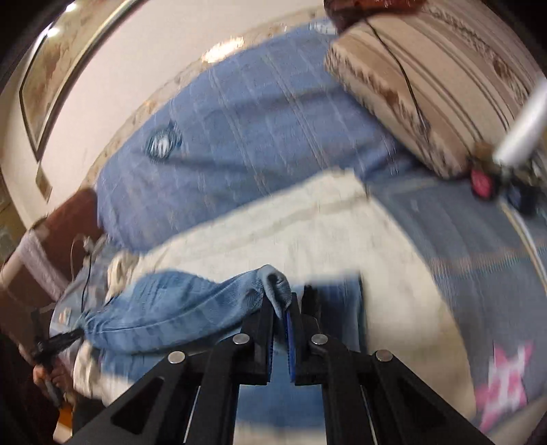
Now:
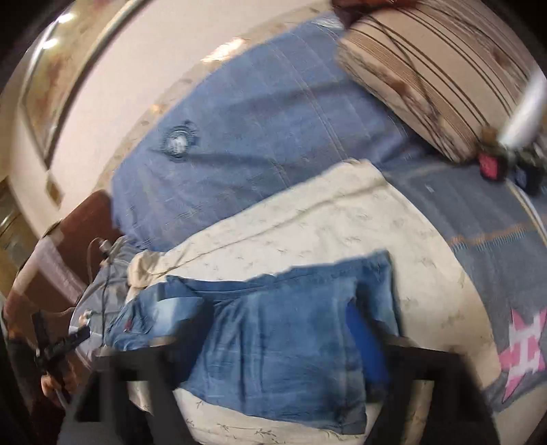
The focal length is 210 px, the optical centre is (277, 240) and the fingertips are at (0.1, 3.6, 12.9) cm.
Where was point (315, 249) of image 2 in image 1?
[285, 263]
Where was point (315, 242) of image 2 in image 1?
[287, 256]
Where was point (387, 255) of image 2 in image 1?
[359, 276]
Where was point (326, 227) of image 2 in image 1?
[300, 241]
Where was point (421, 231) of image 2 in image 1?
[400, 251]
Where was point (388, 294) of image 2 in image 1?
[355, 320]
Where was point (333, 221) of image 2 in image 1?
[307, 235]
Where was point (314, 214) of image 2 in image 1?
[289, 226]
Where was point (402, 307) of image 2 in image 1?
[370, 335]
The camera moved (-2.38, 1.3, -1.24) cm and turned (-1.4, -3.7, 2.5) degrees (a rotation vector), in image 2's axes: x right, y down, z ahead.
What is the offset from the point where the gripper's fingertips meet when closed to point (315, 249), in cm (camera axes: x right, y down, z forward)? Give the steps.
Same point in image 1: (285, 263)
Lens distortion: small
Without the rotation = (285, 263) rotated by (1.4, 3.7, -2.5) degrees = (299, 257)
Disparity in x = 299 - 315 = -16 px
Pixels from centre = 299 - 277 = 22 px
Depth = (focal length * move right - pixels from centre * move ahead) / disparity = (210 * (-2.38) - 22 * (-1.24)) / (-16) = (-499.8 - (-27.28)) / (-16) = -472.52 / (-16) = 29.5 cm
Right of the camera = (x - centre x) * depth / focal length = (315 - 277) * 29.5 / 210 = 5.3 cm
Down from the camera = (y - centre y) * depth / focal length = (249 - 240) * 29.5 / 210 = 1.3 cm
From the fingertips = (right, down, depth) - fingertips = (5.3, 1.3, 29.5) - (0.1, 3.6, 12.9) = (5.2, -2.3, 16.6) cm
Between the fingers? no
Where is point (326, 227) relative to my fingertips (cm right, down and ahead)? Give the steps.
Same point in image 1: (300, 241)
Lens distortion: too large to triangulate
Estimated depth ≈ 32.0 cm
Right of the camera ≈ 7.6 cm
Down from the camera ≈ -2.1 cm
From the fingertips = (right, down, depth) - fingertips = (7.6, -2.1, 32.0) - (0.1, 3.6, 12.9) = (7.5, -5.7, 19.1) cm
Between the fingers? no
